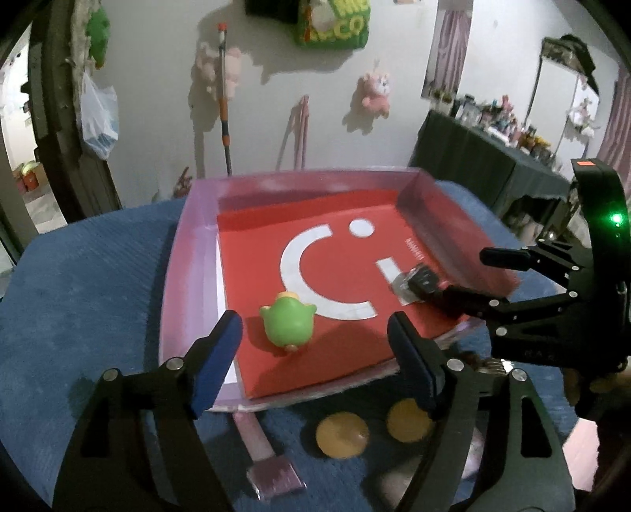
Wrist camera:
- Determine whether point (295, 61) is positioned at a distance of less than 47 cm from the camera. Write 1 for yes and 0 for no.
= 0
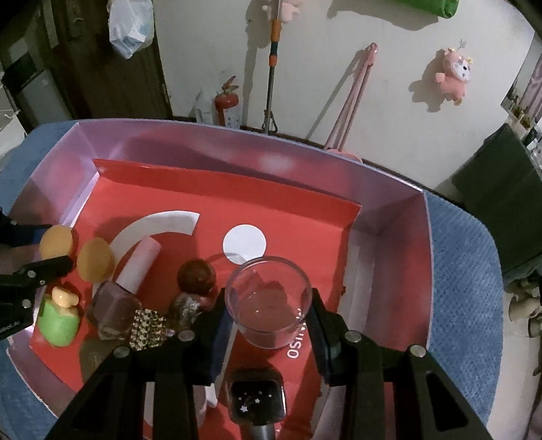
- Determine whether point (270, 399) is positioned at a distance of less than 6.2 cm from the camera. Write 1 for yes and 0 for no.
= 0
